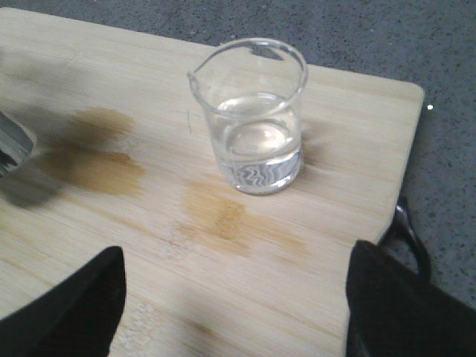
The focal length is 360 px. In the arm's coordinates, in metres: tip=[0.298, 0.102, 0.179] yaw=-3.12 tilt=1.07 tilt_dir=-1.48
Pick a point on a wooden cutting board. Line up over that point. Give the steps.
Wooden cutting board: pixel (236, 274)
Spot straight below the gripper: (257, 316)
Offset right in the picture ≈ -0.009 m
Offset up in the picture ≈ 0.018 m
Picture right, in the arm's axes = (cos(yaw), sin(yaw)) = (cos(-3.12), sin(-3.12)) = (-1.000, -0.022)
Picture up, in the arm's axes = (-sin(yaw), cos(yaw)) = (0.022, -1.000)
Move = offset right × picture right + offset up × picture up = -0.009 × (-1.000, -0.022) + 0.018 × (0.022, -1.000) = (0.009, -0.018) m
Goal = tip + move = (0.298, 0.102) + (0.009, -0.018) = (0.307, 0.084) m
Length of the move = √(0.009² + (-0.018)²) = 0.02012 m
Already lined up (within 0.02 m)? 0.02012 ≥ 0.02, so no
